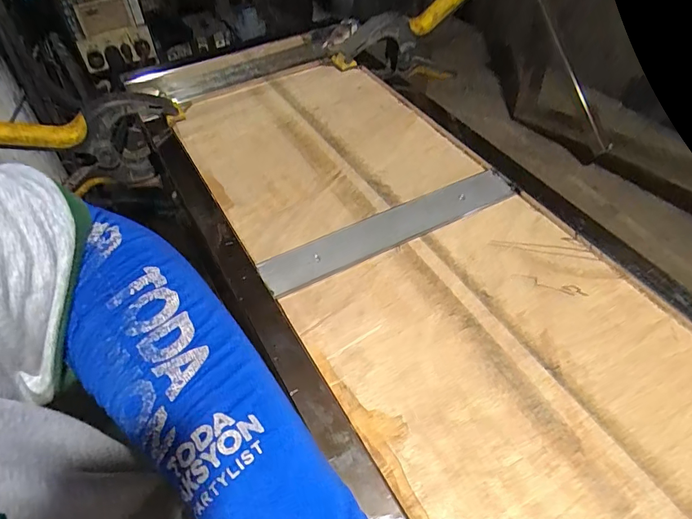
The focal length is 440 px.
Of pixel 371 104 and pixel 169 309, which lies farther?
pixel 371 104

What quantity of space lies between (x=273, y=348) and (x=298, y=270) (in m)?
0.080

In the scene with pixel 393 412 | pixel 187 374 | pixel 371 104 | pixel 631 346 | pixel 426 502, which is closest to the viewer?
pixel 187 374

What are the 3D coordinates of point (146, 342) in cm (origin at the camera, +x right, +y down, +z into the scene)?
(-10.5, 4.4, 22.1)

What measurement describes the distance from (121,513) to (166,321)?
0.369ft

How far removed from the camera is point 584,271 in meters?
0.369

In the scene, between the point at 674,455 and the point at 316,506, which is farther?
the point at 674,455

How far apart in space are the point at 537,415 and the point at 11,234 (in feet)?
1.039

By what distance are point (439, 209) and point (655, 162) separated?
2.761ft

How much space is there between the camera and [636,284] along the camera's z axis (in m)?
0.359

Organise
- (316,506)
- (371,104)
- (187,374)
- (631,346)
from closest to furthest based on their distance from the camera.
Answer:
1. (316,506)
2. (187,374)
3. (631,346)
4. (371,104)

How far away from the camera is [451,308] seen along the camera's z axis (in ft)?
1.126

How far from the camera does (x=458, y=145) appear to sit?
0.489 m

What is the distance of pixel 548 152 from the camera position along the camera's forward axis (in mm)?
1130

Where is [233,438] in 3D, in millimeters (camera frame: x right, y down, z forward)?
(-56, 89, 209)

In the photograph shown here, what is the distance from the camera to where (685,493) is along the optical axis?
0.850 feet

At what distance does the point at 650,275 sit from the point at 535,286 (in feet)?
0.288

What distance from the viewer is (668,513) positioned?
0.252 m

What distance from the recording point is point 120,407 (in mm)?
220

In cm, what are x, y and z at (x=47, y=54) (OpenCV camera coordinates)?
(-57.4, -39.1, 83.5)

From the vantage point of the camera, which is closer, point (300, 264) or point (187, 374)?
point (187, 374)

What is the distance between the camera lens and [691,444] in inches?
10.96

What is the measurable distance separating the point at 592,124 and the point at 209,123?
91.6 centimetres
